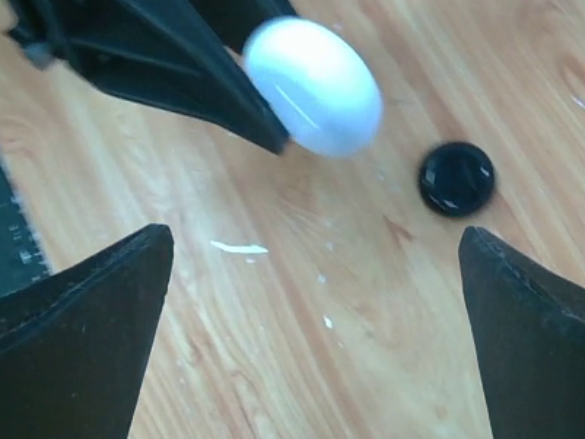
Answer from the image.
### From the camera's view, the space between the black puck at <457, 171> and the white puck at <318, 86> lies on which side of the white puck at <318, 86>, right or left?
right

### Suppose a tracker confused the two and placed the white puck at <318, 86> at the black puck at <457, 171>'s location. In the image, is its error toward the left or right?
right

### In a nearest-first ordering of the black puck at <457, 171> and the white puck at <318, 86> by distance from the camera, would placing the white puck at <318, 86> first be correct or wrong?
correct

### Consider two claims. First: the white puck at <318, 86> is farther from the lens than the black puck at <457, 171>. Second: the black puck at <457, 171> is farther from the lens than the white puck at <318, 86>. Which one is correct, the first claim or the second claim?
the second claim

